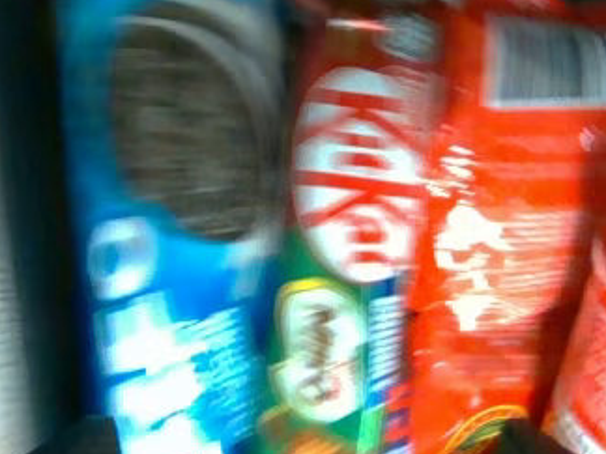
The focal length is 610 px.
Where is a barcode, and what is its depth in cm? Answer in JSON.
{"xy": [567, 66], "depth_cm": 13.9}
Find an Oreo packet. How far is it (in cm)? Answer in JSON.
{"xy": [169, 27], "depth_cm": 11.4}
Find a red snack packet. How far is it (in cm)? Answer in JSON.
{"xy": [584, 131], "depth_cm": 14.3}
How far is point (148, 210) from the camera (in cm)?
12.0
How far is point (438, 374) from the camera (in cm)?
17.0
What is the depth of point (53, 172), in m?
0.18
